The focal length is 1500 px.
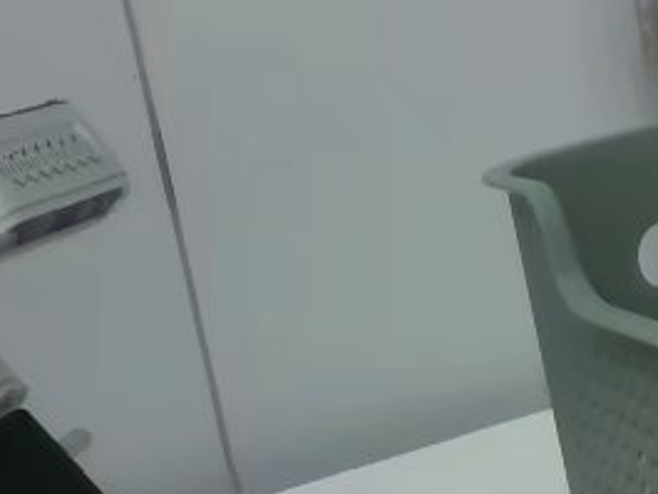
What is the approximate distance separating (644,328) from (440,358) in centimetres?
47.4

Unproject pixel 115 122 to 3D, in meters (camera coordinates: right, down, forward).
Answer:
(-0.119, -0.069, 0.836)

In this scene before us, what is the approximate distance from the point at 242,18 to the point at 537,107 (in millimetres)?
186

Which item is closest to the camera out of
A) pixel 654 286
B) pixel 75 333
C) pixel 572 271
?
pixel 572 271

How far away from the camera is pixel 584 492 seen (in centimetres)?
52.7

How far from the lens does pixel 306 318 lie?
2.906 ft

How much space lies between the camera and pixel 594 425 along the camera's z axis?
49.9 centimetres

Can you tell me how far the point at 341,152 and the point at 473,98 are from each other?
85 millimetres

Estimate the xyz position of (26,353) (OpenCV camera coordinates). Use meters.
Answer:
(-0.171, 0.060, 0.844)

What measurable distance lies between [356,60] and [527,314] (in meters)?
0.189

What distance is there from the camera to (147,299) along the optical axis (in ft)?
2.818

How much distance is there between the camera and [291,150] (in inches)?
34.09

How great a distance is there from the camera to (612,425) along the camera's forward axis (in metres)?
0.484

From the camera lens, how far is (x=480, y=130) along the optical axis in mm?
892

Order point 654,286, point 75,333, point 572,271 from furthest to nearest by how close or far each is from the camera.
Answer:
point 75,333, point 654,286, point 572,271

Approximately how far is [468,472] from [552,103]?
231mm

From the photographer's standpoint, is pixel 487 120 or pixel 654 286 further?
pixel 487 120

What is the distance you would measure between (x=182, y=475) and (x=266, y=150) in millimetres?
198

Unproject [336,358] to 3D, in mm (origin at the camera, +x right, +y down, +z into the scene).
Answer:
(4, 67, 895)

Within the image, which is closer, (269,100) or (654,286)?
(654,286)

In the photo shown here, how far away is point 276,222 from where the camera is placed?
0.871m

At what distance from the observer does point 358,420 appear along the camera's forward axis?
0.905 meters
